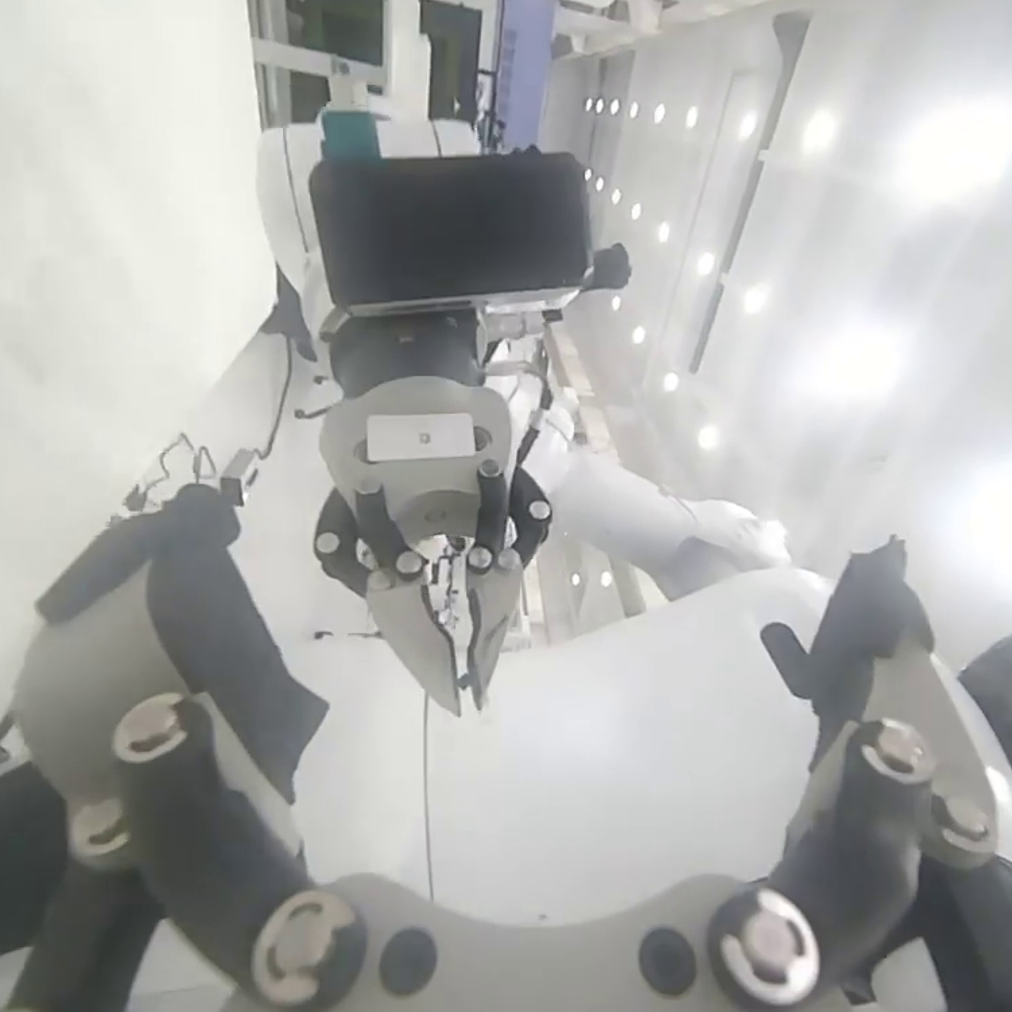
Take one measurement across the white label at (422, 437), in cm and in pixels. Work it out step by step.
True span ≈ 4.0 cm
Edges: (365, 439), (474, 437)
Span in the image = sqrt((474 - 365)^2 + (439 - 437)^2) = 109 px
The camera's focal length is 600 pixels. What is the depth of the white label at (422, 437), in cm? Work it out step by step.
Depth = focal length * true span / span in the image = 600 * 4.0 / 109 = 22.0 cm
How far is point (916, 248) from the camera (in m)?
4.558
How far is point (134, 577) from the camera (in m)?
0.092
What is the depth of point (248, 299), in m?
0.628
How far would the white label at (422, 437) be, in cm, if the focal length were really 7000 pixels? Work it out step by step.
Depth = focal length * true span / span in the image = 7000 * 4.0 / 109 = 256.9 cm
